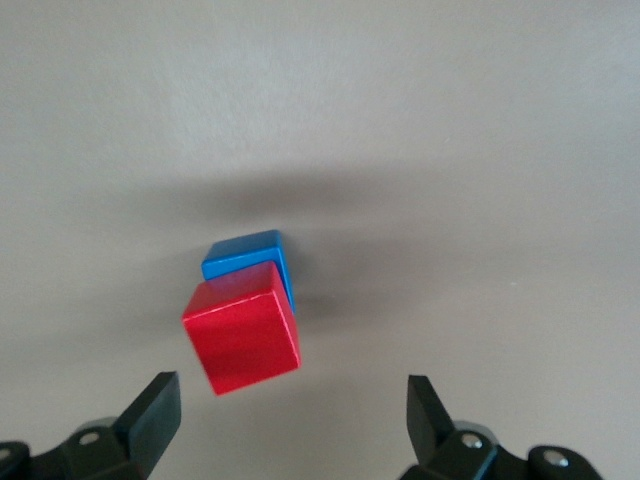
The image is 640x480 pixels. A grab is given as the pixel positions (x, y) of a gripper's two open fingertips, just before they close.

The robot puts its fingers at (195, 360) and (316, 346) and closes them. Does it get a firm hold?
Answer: Yes

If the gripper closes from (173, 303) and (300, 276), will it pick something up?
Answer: Yes

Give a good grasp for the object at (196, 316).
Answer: [[175, 331], [314, 300]]

